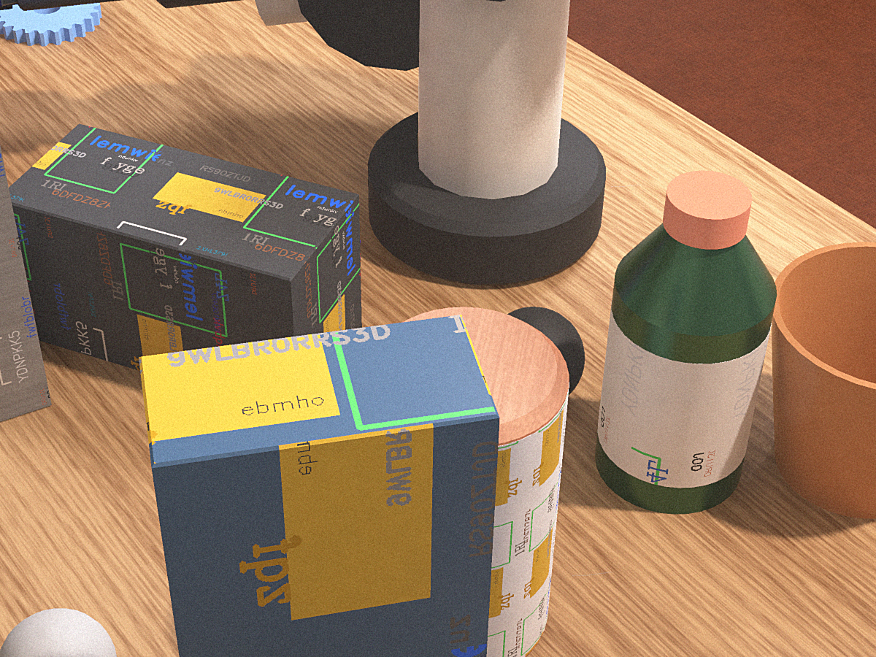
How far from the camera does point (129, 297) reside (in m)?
0.640

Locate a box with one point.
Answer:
[179,250]

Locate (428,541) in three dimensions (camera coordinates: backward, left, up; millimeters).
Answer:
(-422, 2, -58)

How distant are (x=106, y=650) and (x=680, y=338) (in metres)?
0.226

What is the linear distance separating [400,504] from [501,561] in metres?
0.102

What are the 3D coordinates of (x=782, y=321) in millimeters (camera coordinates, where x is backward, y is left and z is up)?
(-576, -129, 3)

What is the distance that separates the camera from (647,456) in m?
0.591

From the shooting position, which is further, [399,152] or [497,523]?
[399,152]

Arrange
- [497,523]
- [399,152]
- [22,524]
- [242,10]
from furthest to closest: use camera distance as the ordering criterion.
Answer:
1. [242,10]
2. [399,152]
3. [22,524]
4. [497,523]

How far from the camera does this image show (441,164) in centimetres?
70.8

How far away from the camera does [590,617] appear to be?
1.859 feet

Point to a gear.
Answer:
[49, 23]

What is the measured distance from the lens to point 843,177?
2.239 metres

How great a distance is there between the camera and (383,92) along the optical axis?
2.775ft

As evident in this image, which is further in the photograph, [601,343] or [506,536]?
[601,343]

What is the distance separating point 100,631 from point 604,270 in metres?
0.311

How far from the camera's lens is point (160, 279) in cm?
62.5

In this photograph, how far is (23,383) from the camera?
24.99 inches

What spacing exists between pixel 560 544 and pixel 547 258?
0.164 meters
